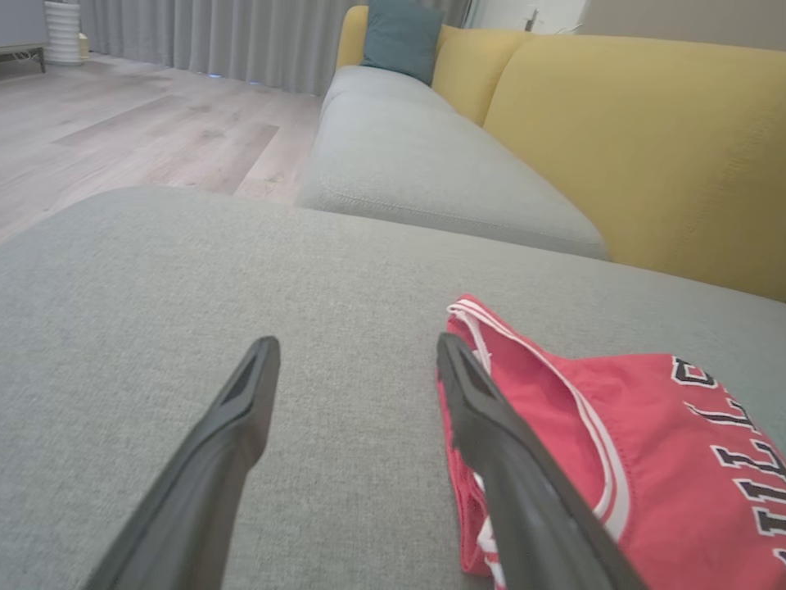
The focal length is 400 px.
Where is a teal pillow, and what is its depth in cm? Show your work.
Position in the image: (405, 23)
Edge pixels: (367, 32), (435, 45)
Size in pixels = sqrt((435 - 367)^2 + (45 - 32)^2) = 69 px
Actual size ≈ 43.1 cm
Distance = focal length * actual size / size in pixels = 400 * 43.1 / 69 = 249.9 cm
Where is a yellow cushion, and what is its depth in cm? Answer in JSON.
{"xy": [703, 142], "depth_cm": 60.3}
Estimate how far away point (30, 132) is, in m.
1.527
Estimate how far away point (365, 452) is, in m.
0.211
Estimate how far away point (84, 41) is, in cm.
280.6
